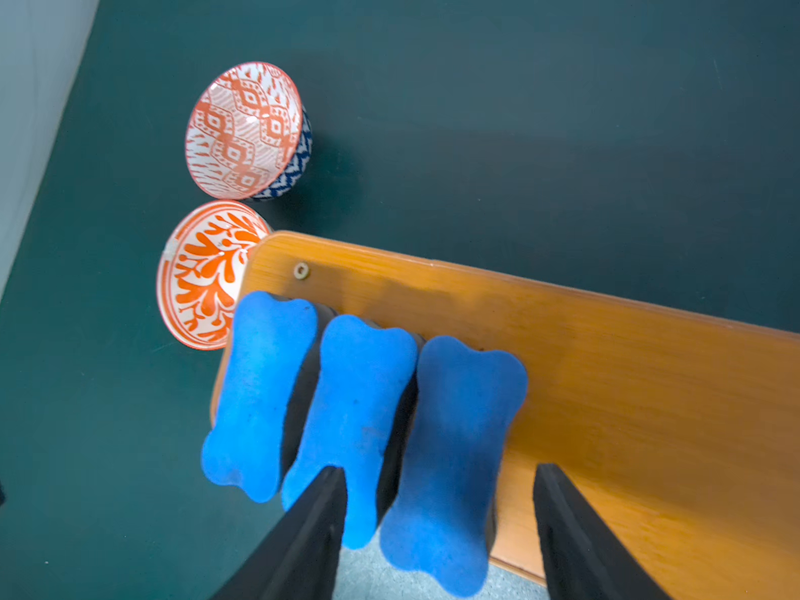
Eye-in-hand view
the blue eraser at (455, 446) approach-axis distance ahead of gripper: 0.012 metres
